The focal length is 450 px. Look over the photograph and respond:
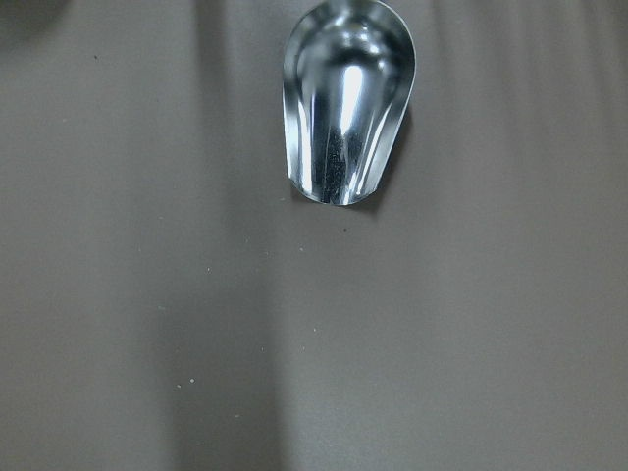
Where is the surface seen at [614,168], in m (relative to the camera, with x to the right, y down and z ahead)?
(0.236, -0.052, 0.357)

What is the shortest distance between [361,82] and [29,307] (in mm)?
313

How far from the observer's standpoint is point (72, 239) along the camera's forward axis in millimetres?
363

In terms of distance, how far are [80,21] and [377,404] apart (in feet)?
1.294

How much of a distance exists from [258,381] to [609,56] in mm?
382

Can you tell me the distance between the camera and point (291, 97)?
1.125ft

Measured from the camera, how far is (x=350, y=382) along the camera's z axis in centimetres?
34.9

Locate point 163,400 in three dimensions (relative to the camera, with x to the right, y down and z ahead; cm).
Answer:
(-11.8, 12.9, 35.1)

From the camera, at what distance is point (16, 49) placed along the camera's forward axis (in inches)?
14.85

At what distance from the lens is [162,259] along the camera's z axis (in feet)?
1.182

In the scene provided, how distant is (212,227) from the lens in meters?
0.362

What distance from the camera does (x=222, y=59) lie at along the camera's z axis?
0.373 m

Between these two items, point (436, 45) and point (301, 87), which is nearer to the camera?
point (301, 87)

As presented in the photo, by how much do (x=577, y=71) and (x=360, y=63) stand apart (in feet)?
0.586

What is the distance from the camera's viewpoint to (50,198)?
0.366m

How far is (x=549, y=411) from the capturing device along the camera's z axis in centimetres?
34.3

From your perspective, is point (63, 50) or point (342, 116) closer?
point (342, 116)

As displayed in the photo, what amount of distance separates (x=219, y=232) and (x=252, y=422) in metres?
0.150

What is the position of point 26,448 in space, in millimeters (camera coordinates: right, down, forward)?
(-224, 167, 351)

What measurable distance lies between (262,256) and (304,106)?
120 millimetres
